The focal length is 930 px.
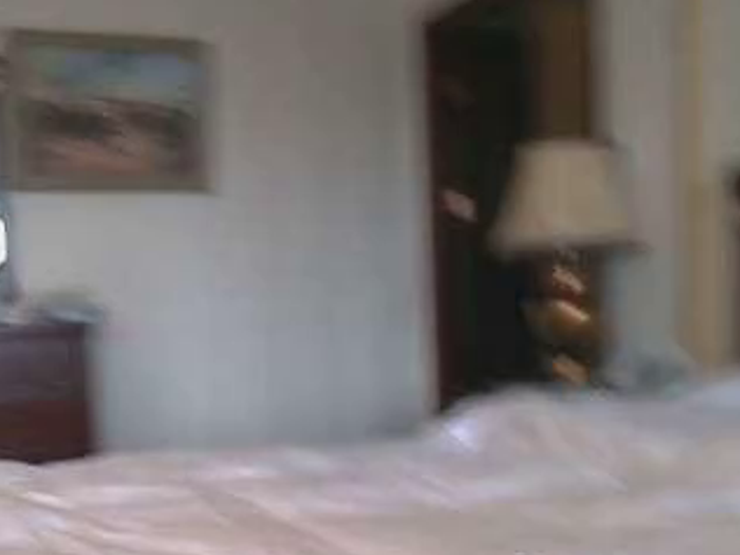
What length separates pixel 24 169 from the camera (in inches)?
137.90

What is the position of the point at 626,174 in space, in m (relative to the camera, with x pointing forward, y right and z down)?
(3.069, 0.795, -0.315)

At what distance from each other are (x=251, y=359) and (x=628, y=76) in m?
1.803

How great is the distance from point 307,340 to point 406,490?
2.639 m

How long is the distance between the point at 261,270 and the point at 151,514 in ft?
8.914

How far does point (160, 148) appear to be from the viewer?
12.284ft

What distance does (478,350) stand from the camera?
404.7 cm

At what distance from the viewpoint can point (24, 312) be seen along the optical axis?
9.999 ft

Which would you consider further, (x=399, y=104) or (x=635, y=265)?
(x=399, y=104)

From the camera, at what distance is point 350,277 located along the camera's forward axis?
4084mm

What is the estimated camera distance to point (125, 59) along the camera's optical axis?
3.702 meters

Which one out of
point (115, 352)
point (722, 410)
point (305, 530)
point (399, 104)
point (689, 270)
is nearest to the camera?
point (305, 530)

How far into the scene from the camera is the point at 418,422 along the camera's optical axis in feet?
13.745

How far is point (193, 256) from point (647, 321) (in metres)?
1.788

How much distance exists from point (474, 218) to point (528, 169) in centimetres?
109.9

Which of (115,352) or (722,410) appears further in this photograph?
(115,352)

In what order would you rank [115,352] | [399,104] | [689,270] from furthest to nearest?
[399,104] > [115,352] > [689,270]

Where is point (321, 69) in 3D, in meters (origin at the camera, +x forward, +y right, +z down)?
(4.077, -0.217, -0.886)

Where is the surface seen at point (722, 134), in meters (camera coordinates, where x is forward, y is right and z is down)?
(2.722, 0.957, -0.384)

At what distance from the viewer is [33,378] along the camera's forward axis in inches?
118.68

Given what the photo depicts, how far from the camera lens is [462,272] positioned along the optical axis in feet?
13.459

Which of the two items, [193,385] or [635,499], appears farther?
[193,385]

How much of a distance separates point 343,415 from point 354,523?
113.62 inches
